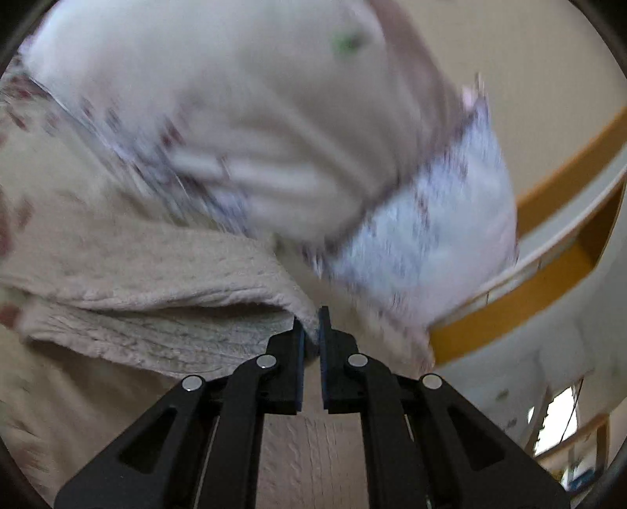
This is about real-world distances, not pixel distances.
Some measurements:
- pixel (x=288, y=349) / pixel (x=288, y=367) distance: 0.9 centimeters
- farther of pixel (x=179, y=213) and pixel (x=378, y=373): pixel (x=179, y=213)
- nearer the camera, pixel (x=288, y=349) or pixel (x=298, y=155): pixel (x=288, y=349)
